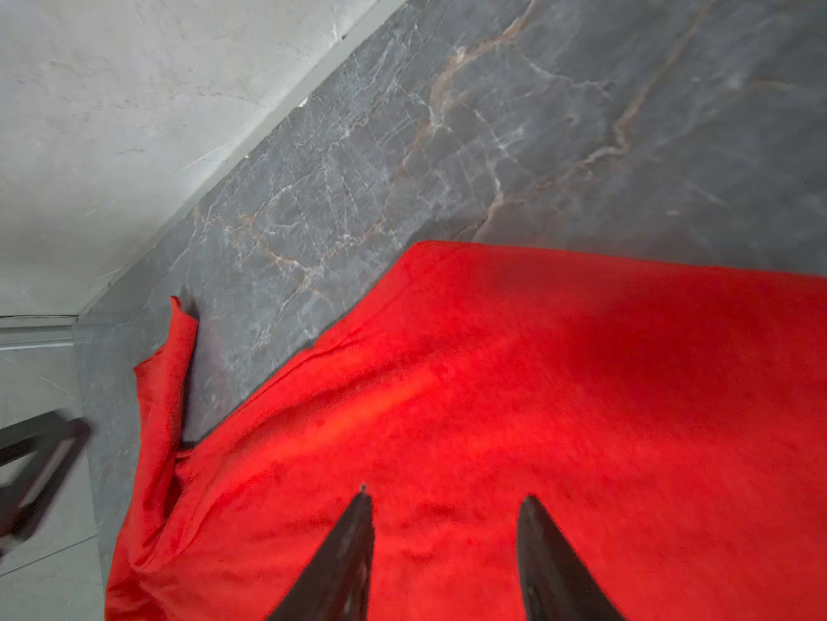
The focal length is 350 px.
- Looking at this frame, should the TCP go left to align with the red cloth at (661,395)?
= no
- What forward advance puts the fingertips level with the red cloth at (661,395), in mm?
= 32
